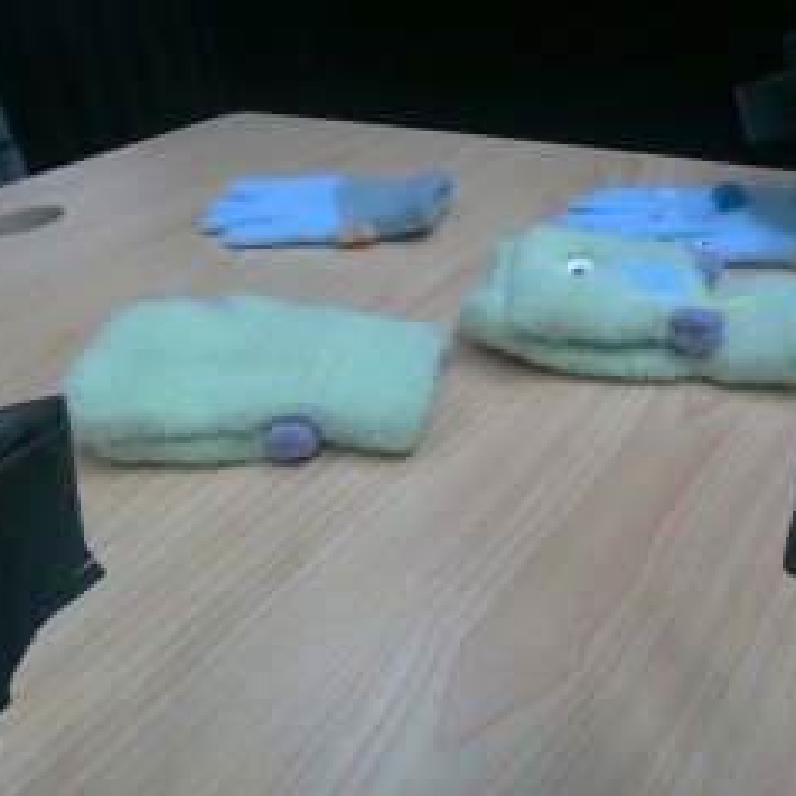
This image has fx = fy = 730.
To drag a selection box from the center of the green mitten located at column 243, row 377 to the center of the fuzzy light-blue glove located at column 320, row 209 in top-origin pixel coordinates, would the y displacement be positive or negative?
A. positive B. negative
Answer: B.
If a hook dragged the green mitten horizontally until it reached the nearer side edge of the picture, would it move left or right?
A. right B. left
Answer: B.
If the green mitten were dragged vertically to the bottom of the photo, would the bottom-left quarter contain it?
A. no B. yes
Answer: B.
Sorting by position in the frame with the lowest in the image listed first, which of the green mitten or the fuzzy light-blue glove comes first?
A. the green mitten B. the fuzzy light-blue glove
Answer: A.
